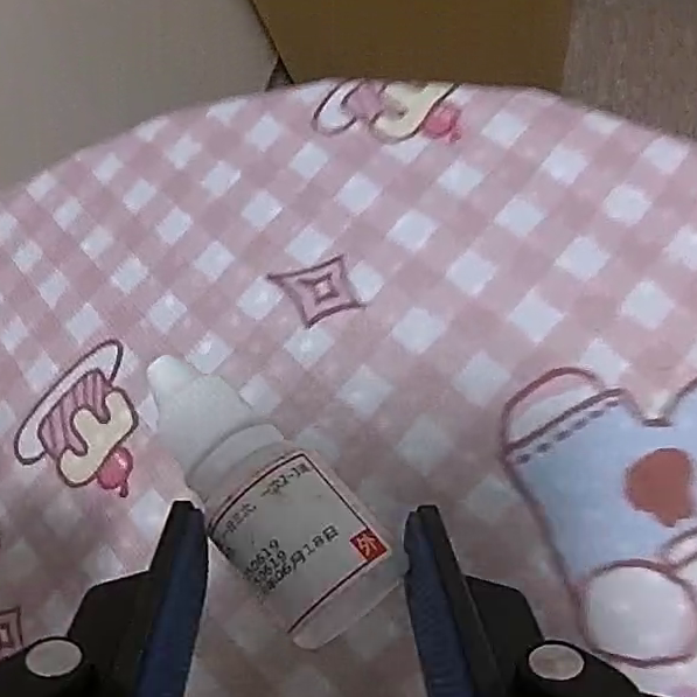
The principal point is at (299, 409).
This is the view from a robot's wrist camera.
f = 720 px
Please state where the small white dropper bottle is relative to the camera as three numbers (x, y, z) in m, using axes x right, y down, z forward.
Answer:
(-0.006, 0.027, 0.112)
